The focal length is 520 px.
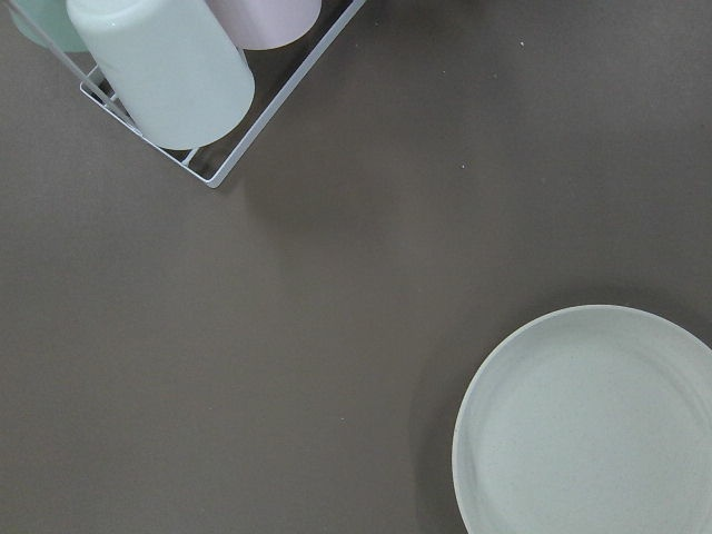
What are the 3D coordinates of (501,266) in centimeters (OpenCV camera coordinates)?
(10.4, -0.3, 37.3)

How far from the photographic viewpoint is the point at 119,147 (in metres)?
0.396

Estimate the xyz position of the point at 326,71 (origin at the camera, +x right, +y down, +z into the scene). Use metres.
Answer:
(-0.023, -0.154, 0.401)

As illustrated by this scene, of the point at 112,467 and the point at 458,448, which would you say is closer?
the point at 458,448

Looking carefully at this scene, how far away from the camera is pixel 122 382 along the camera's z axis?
368 mm

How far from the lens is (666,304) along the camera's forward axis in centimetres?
36.5

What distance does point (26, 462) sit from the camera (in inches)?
14.21

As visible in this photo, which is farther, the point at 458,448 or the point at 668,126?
the point at 668,126

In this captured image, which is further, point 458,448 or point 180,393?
point 180,393

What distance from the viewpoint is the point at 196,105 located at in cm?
28.1

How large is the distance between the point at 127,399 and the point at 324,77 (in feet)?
0.916

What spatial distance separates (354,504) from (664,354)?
232 mm

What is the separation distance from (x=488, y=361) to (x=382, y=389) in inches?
2.99

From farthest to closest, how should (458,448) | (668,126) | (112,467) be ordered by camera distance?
1. (668,126)
2. (112,467)
3. (458,448)

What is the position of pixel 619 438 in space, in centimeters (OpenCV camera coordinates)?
(17.6, 11.3, 34.7)

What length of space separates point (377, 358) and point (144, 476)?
181 millimetres

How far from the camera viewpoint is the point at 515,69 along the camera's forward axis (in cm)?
39.6

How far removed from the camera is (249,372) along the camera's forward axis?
366mm

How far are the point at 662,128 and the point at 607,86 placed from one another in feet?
0.167

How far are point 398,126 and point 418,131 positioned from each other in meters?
0.016

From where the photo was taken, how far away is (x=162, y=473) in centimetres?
35.7

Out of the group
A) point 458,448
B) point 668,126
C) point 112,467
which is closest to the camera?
point 458,448

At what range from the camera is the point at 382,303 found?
1.217 feet
